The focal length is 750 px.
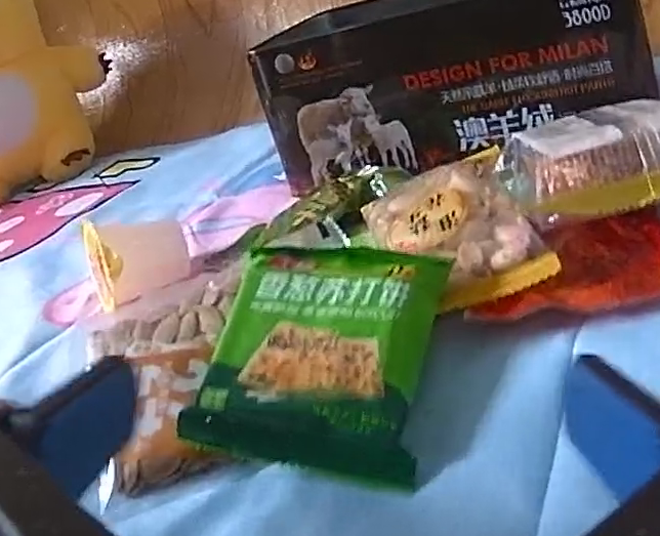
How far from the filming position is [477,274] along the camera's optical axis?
24.2 centimetres

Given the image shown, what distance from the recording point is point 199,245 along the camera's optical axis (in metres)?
0.384

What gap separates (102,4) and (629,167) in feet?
1.940

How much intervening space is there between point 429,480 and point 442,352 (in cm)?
5.2

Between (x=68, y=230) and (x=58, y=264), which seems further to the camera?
(x=68, y=230)

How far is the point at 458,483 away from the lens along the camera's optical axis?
18.8 cm

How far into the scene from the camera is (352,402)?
7.86 inches

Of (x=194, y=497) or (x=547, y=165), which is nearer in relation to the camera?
(x=194, y=497)

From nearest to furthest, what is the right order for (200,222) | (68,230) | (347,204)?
(347,204) < (200,222) < (68,230)

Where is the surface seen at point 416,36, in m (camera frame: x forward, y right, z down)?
(0.342, 0.040, -0.107)

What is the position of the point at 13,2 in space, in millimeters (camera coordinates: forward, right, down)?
(573, -267, -216)

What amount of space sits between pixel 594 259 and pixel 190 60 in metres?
0.503

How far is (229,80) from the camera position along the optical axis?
63.4 cm

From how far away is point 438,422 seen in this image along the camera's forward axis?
21.0cm

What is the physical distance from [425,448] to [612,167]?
0.109 m

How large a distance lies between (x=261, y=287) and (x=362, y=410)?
2.22 inches

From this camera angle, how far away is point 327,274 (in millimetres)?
234

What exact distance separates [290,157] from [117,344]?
0.170m

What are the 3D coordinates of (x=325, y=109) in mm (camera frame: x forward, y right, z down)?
(375, -2, -79)

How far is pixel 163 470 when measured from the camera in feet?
0.734

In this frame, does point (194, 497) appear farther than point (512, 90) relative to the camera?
No

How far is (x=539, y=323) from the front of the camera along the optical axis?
0.230 m

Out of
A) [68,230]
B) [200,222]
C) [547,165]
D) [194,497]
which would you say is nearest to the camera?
[194,497]
